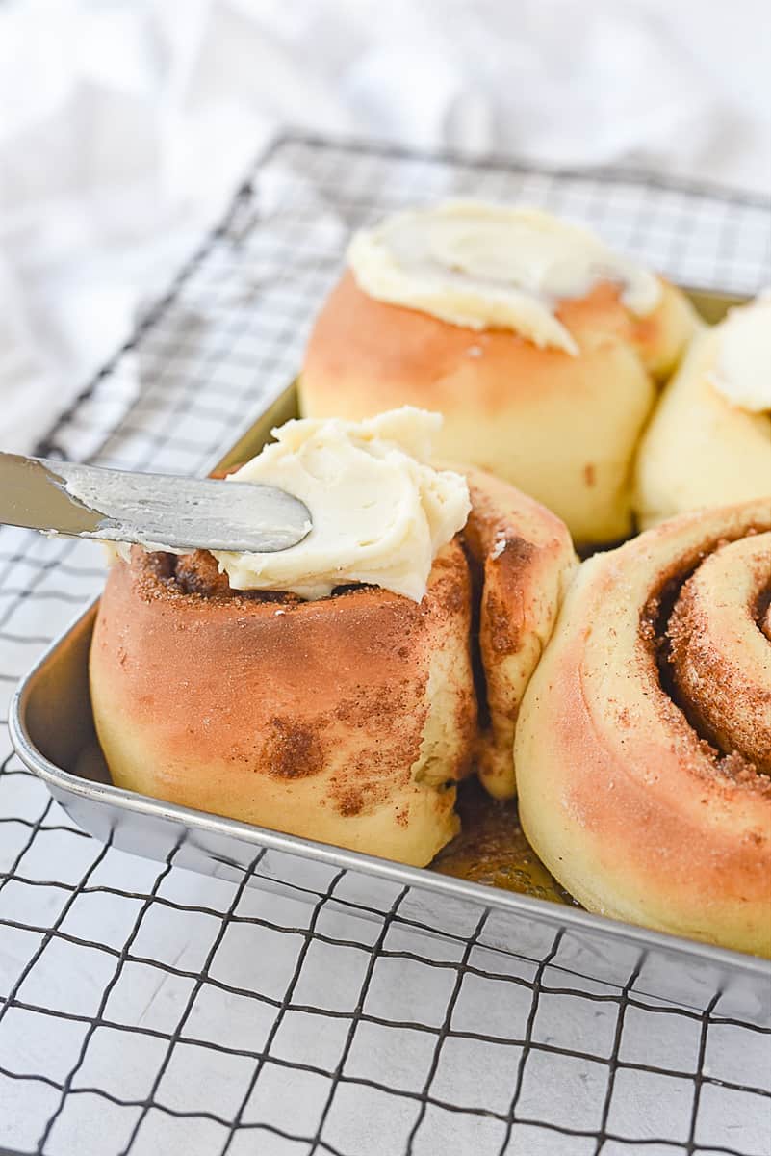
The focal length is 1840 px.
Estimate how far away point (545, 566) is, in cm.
34.6
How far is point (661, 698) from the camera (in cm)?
32.3
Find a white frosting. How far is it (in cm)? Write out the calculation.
Position in the image: (493, 267)
Opposite edges: (347, 253), (659, 285)
Size in the image = √((659 − 347)² + (285 − 253)²) = 314 px
Physical size ≈ 7.2 cm
Depth = focal length × physical size ÷ size in the image = 1840 × 7.2 ÷ 314 = 42.2 cm
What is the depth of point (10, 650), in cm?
41.7
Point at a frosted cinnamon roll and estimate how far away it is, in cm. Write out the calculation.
Position in the image: (336, 646)
Opposite edges: (115, 775), (554, 518)
Size in the image = √((554 − 115)² + (775 − 518)²) = 509 px
Physical size ≈ 9.2 cm
Depth = focal length × physical size ÷ size in the image = 1840 × 9.2 ÷ 509 = 33.3 cm
